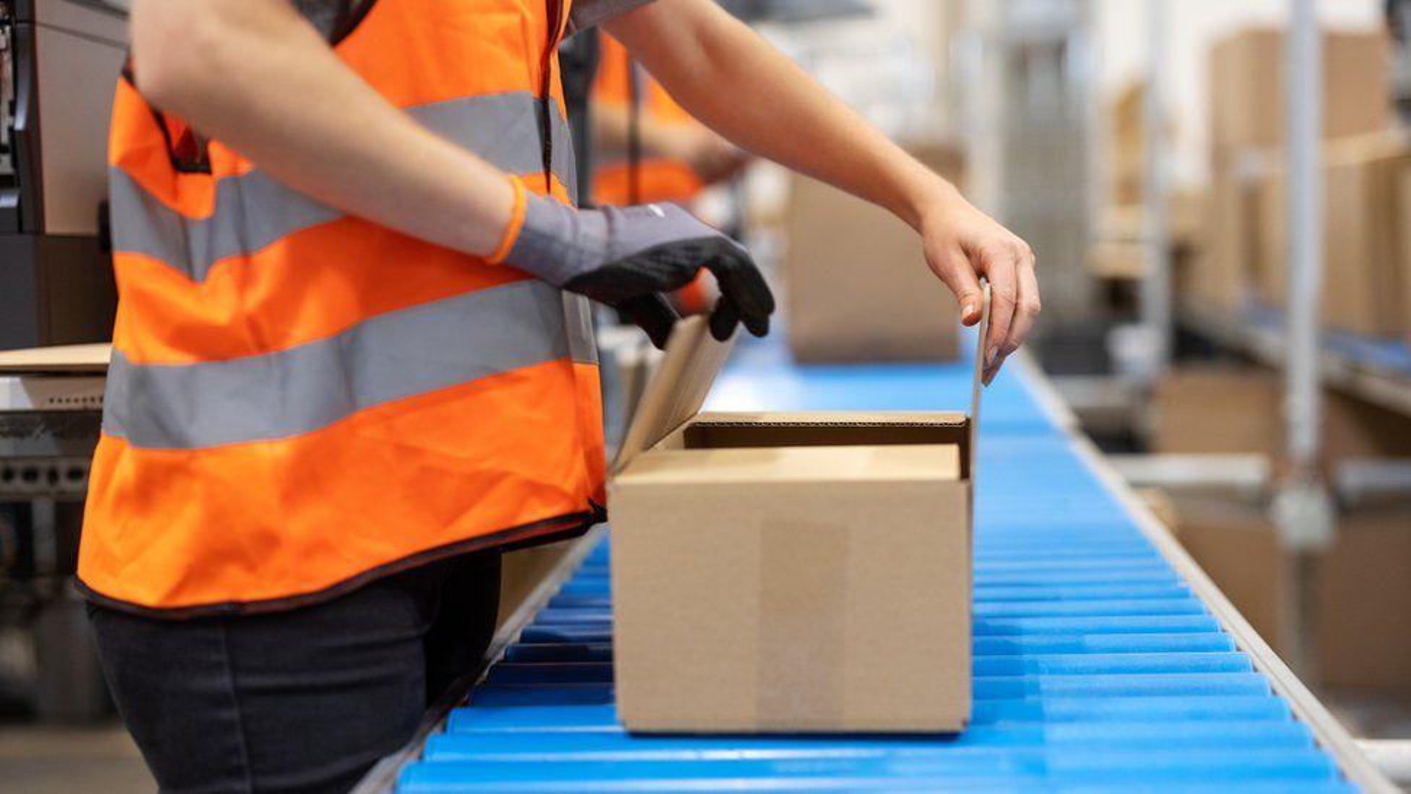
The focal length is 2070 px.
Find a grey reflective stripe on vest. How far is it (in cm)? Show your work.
Position in the image: (337, 372)
Edge pixels: (103, 424), (589, 329)
Span in the image = sqrt((589 - 103)^2 + (424 - 329)^2) = 495 px
Actual span ≈ 34.1 cm
Distance = focal length * actual span / span in the image = 2070 * 34.1 / 495 = 142.6 cm
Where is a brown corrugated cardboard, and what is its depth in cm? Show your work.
Position in the image: (788, 563)
Edge pixels: (615, 470), (967, 661)
Span in the image = sqrt((967 - 615)^2 + (661 - 470)^2) = 400 px
Actual span ≈ 27.5 cm
Distance = focal length * actual span / span in the image = 2070 * 27.5 / 400 = 142.3 cm
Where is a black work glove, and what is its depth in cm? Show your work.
Position in the image: (641, 263)
Edge pixels: (519, 232), (771, 298)
Span in the image = sqrt((771 - 519)^2 + (298 - 232)^2) = 260 px
Actual span ≈ 18.3 cm
Distance = focal length * actual span / span in the image = 2070 * 18.3 / 260 = 145.7 cm
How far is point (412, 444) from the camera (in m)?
1.425
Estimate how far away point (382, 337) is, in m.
1.431
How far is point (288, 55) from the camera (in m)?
1.325
